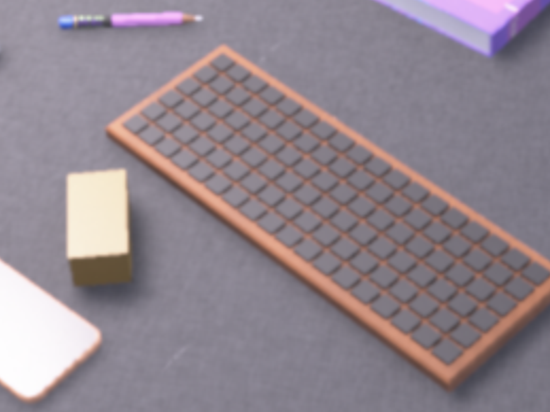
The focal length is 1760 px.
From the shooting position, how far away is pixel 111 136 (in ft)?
4.545

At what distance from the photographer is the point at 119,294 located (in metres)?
1.288

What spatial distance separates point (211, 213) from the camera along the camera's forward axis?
1.330 m

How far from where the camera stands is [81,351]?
1244mm

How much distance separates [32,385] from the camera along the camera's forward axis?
122.6 centimetres
